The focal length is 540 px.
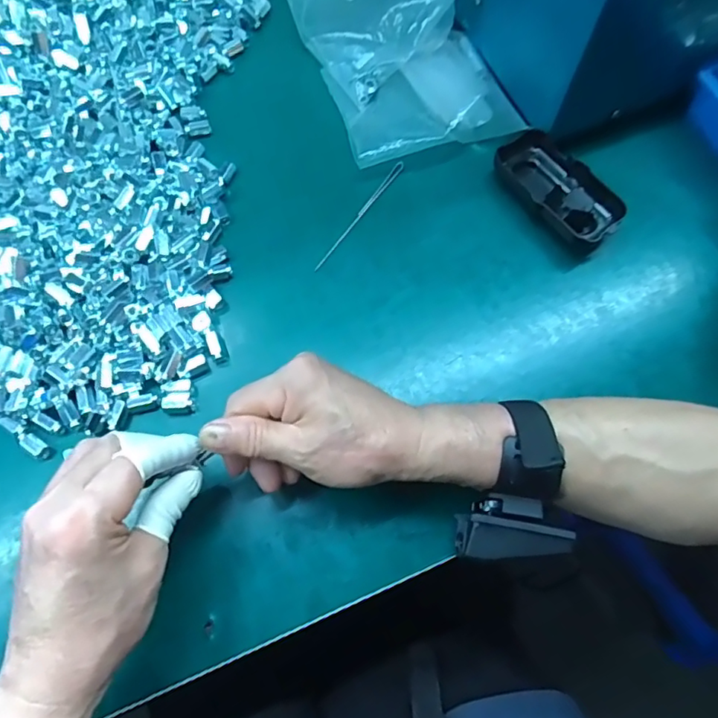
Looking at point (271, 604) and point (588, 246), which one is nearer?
point (271, 604)

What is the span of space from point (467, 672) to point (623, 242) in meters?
0.39

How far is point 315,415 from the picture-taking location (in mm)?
305

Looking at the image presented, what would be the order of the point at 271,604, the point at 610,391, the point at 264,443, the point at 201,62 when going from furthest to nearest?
the point at 201,62, the point at 610,391, the point at 271,604, the point at 264,443

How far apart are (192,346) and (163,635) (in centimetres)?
19.3

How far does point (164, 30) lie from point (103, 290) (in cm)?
27.1

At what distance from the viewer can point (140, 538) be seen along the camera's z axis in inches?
11.28

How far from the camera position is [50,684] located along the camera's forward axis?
24.8 cm

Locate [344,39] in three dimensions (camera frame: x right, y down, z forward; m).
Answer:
(-0.014, -0.296, 0.500)

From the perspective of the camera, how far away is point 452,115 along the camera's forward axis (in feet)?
1.50

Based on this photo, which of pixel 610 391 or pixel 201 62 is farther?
pixel 201 62

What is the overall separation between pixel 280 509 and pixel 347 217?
23.9cm

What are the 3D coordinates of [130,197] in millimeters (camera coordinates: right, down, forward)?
(-178, -126, 421)

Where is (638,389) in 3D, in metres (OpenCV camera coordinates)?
(0.205, 0.022, 0.393)

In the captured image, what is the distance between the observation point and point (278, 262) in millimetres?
435

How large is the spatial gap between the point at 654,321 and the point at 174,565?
39.0cm

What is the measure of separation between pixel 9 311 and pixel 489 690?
48.5 centimetres

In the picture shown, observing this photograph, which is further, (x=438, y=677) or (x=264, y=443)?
(x=438, y=677)

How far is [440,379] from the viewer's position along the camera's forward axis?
39.8 centimetres

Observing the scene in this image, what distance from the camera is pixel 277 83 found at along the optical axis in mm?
500

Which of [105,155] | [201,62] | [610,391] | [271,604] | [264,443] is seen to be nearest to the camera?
[264,443]

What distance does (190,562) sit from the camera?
35.8 centimetres

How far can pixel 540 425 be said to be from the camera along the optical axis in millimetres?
317
